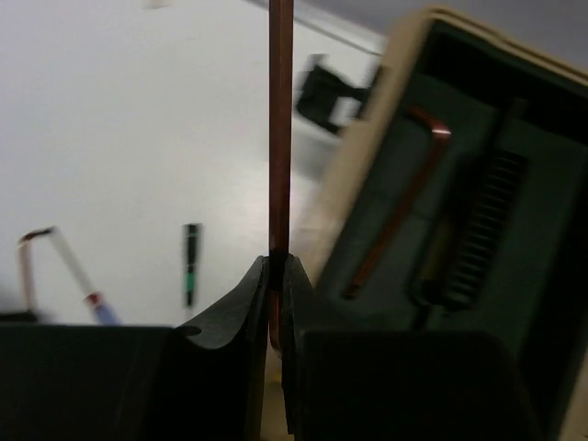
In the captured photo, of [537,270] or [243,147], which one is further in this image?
[243,147]

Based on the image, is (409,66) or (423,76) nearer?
(409,66)

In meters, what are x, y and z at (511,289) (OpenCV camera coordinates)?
(0.186, 0.055, 0.306)

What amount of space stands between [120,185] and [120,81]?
13.4cm

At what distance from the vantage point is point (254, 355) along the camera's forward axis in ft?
0.271

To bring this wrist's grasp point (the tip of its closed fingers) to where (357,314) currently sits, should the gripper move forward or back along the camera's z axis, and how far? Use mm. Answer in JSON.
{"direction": "forward", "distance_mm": 152}

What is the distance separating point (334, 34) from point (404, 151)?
0.240m

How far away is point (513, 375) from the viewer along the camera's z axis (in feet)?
0.105

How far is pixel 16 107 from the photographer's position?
444mm

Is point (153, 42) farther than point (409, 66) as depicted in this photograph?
Yes

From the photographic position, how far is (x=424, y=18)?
282 millimetres

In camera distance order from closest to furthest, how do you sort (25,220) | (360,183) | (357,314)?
(360,183) → (357,314) → (25,220)

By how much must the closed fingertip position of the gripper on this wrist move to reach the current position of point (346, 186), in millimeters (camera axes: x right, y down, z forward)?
(45, -45, 118)

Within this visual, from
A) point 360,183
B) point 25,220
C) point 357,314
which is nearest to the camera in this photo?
point 360,183

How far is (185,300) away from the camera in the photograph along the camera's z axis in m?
0.422

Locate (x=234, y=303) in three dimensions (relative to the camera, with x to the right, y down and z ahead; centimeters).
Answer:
(-1.6, 2.1, 9.5)

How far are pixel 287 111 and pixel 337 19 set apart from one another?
0.419 meters

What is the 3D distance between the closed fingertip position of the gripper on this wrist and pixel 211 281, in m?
0.295

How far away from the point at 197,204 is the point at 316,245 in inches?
8.75

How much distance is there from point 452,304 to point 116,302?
36.3 cm

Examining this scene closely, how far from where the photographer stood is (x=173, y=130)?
445 millimetres

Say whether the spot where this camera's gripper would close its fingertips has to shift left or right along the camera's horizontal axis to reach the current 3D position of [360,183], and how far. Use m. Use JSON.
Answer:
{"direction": "right", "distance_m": 0.056}

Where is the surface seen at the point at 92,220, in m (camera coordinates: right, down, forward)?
(-0.243, -0.007, 0.431)

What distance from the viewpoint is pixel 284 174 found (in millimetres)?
133

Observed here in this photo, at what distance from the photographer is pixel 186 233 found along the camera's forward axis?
1.414ft

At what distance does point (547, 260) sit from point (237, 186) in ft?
1.070

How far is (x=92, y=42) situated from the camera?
0.456 meters
